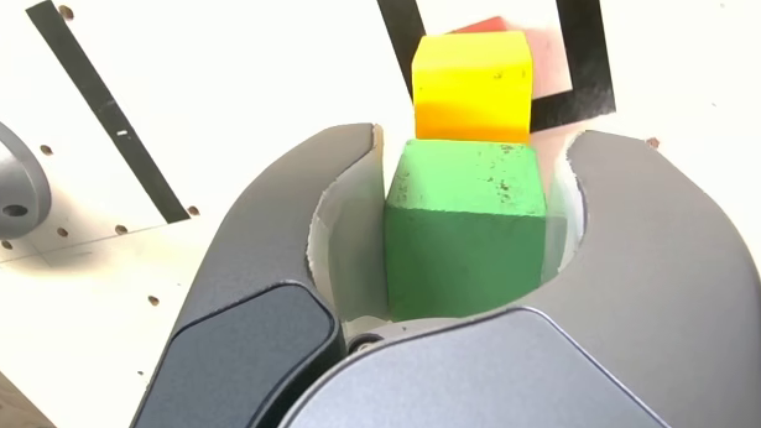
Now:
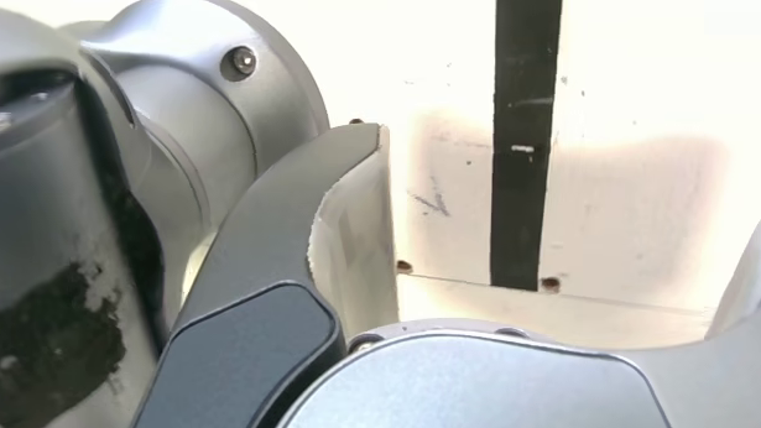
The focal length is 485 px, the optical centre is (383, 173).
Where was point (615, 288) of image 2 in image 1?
[222, 200]
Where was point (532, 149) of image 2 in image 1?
[126, 131]
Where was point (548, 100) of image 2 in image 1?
[113, 101]
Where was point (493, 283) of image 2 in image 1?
[168, 222]
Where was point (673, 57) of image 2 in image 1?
[144, 60]
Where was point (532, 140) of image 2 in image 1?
[122, 126]
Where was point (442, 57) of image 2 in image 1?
[55, 96]
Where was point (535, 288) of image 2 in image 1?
[189, 217]
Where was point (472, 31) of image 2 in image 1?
[58, 78]
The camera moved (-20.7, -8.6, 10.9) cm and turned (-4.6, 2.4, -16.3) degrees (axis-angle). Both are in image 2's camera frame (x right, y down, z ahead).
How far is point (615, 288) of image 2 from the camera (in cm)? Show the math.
Match in image 1: (222, 200)
Lens distortion: small
Without the rotation = (222, 200) rotated by (4.6, -2.4, 16.3) degrees = (203, 112)
Disparity in x = 203 - 615 = -412 px
Pixels from centre = 203 - 383 = -180 px
Depth = (focal length * move right - pixels from centre * move ahead) / disparity = (485 * (-20.7) - (-180) * 10.9) / (-412) = (-10039.5 - (-1962)) / (-412) = -8077.5 / (-412) = 19.6 cm
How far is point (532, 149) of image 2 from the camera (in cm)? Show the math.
Match in image 1: (126, 131)
Lens distortion: small
Without the rotation = (126, 131) rotated by (4.6, -2.4, 16.3) degrees = (124, 14)
Disparity in x = 124 - 532 = -408 px
Pixels from centre = 124 - 383 = -259 px
Depth = (focal length * move right - pixels from centre * move ahead) / disparity = (485 * (-20.7) - (-259) * 10.9) / (-408) = (-10039.5 - (-2823.1)) / (-408) = -7216.4 / (-408) = 17.7 cm
